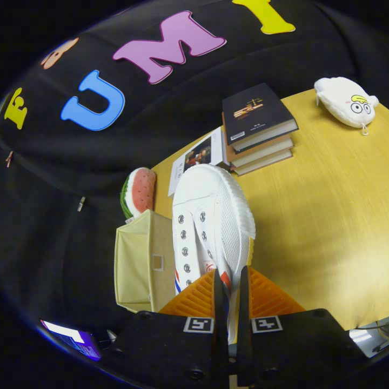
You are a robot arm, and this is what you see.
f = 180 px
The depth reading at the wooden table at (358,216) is 231 millimetres.
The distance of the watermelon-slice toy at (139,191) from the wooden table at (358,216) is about 724 millimetres.
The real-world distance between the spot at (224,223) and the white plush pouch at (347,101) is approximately 454 millimetres.
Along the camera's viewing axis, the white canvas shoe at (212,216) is 148 millimetres out.
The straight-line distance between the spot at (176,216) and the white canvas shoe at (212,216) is 46 millimetres.
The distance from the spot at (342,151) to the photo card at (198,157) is 425 millimetres.
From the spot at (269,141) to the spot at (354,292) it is 421 millimetres.
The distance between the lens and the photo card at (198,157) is 568 millimetres.
